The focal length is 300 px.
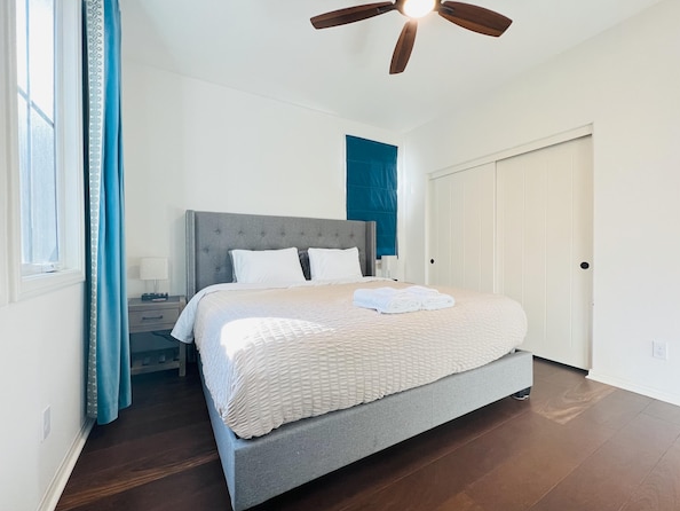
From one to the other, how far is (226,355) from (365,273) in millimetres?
2699

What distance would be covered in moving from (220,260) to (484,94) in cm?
320

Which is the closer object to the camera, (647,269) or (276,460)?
(276,460)

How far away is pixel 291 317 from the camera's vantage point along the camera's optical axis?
1.40 metres

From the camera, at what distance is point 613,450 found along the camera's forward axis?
4.83ft

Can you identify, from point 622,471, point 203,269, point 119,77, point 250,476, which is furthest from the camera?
point 203,269

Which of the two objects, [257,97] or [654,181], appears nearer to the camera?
[654,181]

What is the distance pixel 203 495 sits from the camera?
4.08ft

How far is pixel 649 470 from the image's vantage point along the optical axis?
1.34 m

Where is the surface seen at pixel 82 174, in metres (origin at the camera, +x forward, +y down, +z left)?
(1.65, -0.44, 1.38)

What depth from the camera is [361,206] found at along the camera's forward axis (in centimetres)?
394

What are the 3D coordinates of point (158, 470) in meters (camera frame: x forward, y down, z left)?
(1.40, 0.99, 0.83)

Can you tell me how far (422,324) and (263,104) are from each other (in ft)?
9.56

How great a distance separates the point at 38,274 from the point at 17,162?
0.51 m

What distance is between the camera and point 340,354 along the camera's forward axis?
119 cm

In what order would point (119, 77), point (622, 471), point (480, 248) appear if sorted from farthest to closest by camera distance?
1. point (480, 248)
2. point (119, 77)
3. point (622, 471)

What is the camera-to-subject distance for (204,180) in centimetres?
295

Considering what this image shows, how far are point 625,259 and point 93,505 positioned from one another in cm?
334

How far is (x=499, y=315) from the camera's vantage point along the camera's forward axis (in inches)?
70.5

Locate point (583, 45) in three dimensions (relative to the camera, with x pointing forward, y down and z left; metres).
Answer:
(2.36, -1.69, -1.96)

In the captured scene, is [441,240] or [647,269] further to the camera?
[441,240]

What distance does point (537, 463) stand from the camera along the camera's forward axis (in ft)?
4.59

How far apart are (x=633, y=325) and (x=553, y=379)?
68 centimetres
